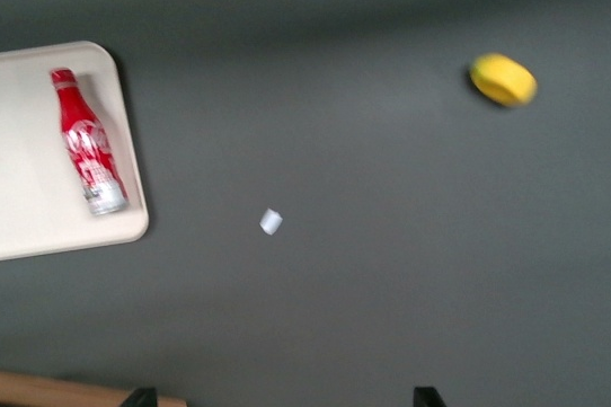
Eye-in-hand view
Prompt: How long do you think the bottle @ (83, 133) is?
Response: Somewhere around 7.6in.

